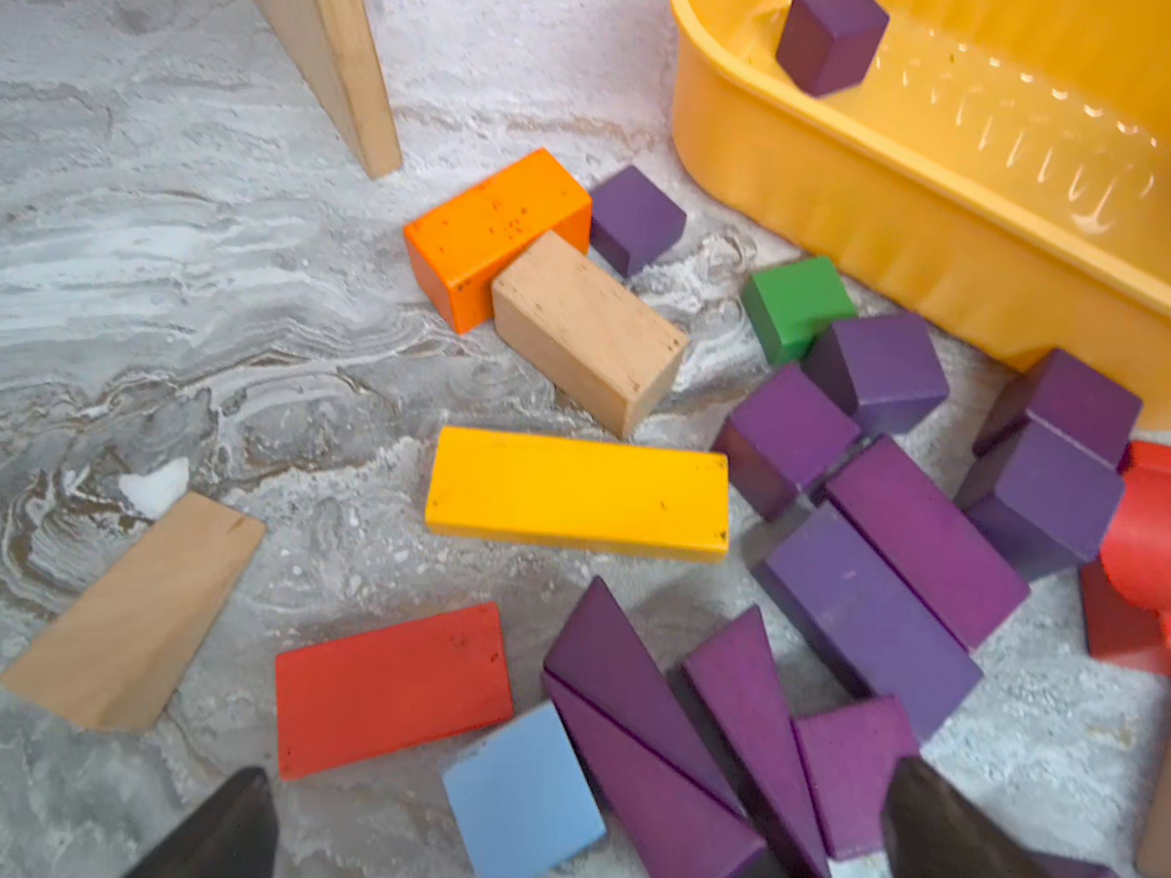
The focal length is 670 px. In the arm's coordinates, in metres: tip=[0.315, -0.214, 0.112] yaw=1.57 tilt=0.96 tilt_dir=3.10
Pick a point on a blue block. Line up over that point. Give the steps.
Blue block: at (513, 781)
Going straight down, the gripper lands at: (564, 791)
Error right in the image ≈ -0.012 m
Error up in the image ≈ 0.002 m
Image right, in the arm's axes = (cos(yaw), sin(yaw)) = (cos(1.57), sin(1.57)) = (0.001, 1.000)
Image up, in the arm's axes = (-sin(yaw), cos(yaw)) = (-1.000, 0.001)
Move = error right × image right + error up × image up = -0.012 × (0.001, 1.000) + 0.002 × (-1.000, 0.001) = (-0.002, -0.012) m
Target = tip + move = (0.315, -0.214) + (-0.002, -0.012) = (0.313, -0.226) m
Length of the move = √((-0.002)² + (-0.012)²) = 0.012 m
Lined up already (within 0.02 m)? 0.012 < 0.02, so yes
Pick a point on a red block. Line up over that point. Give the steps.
Red block: at (387, 690)
Going straight down, the gripper lands at: (564, 791)
Error right in the image ≈ -0.047 m
Error up in the image ≈ 0.022 m
Image right, in the arm's axes = (cos(yaw), sin(yaw)) = (cos(1.57), sin(1.57)) = (0.001, 1.000)
Image up, in the arm's axes = (-sin(yaw), cos(yaw)) = (-1.000, 0.001)
Move = error right × image right + error up × image up = -0.047 × (0.001, 1.000) + 0.022 × (-1.000, 0.001) = (-0.022, -0.047) m
Target = tip + move = (0.315, -0.214) + (-0.022, -0.047) = (0.293, -0.261) m
Length of the move = √((-0.022)² + (-0.047)²) = 0.052 m
Lined up already (within 0.02 m)? 0.052 ≥ 0.02, so no
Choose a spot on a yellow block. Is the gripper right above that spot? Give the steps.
Yellow block: at (620, 499)
Going straight down, the gripper lands at: (564, 791)
Error right in the image ≈ 0.016 m
Error up in the image ≈ 0.073 m
Image right, in the arm's axes = (cos(yaw), sin(yaw)) = (cos(1.57), sin(1.57)) = (0.001, 1.000)
Image up, in the arm's axes = (-sin(yaw), cos(yaw)) = (-1.000, 0.001)
Move = error right × image right + error up × image up = 0.016 × (0.001, 1.000) + 0.073 × (-1.000, 0.001) = (-0.073, 0.016) m
Target = tip + move = (0.315, -0.214) + (-0.073, 0.016) = (0.242, -0.198) m
Length of the move = √((-0.073)² + 0.016²) = 0.075 m
Lined up (within 0.02 m)? 0.075 ≥ 0.02, so no
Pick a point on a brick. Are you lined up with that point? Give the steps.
Brick: at (785, 437)
Going straight down, the gripper lands at: (564, 791)
Error right in the image ≈ 0.064 m
Error up in the image ≈ 0.086 m
Image right, in the arm's axes = (cos(yaw), sin(yaw)) = (cos(1.57), sin(1.57)) = (0.001, 1.000)
Image up, in the arm's axes = (-sin(yaw), cos(yaw)) = (-1.000, 0.001)
Move = error right × image right + error up × image up = 0.064 × (0.001, 1.000) + 0.086 × (-1.000, 0.001) = (-0.086, 0.064) m
Target = tip + move = (0.315, -0.214) + (-0.086, 0.064) = (0.229, -0.150) m
Length of the move = √((-0.086)² + 0.064²) = 0.107 m
Lined up (within 0.02 m)? 0.107 ≥ 0.02, so no
